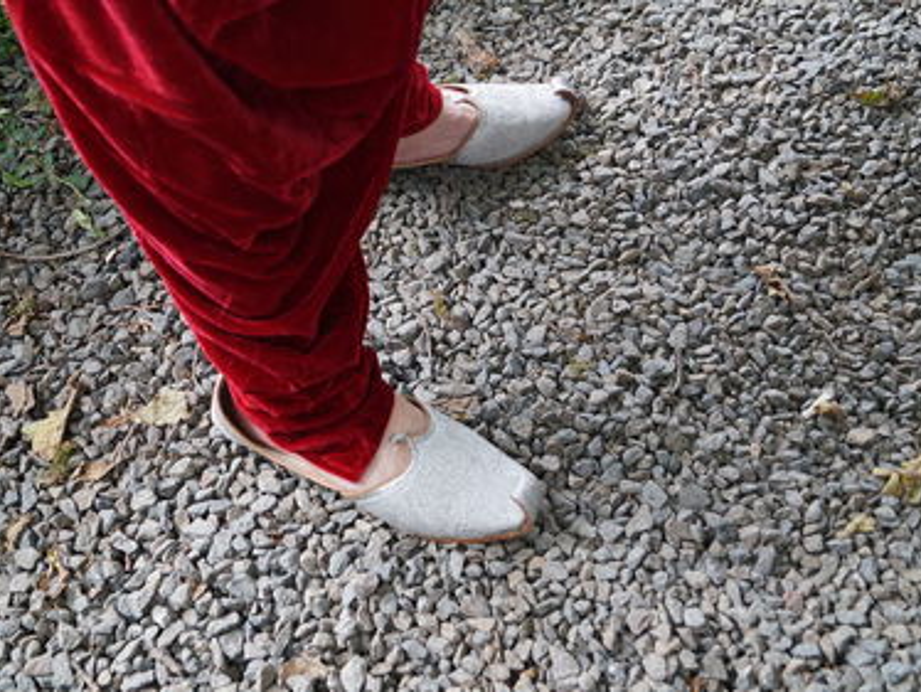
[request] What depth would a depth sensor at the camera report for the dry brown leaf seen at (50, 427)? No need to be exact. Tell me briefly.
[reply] The camera is 1.3 meters from the dry brown leaf seen at (50, 427).
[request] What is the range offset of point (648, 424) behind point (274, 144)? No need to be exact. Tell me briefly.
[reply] Around 0.4 meters deeper.
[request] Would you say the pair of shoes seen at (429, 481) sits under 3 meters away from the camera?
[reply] yes
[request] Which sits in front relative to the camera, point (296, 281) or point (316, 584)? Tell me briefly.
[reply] Point (296, 281) is closest.
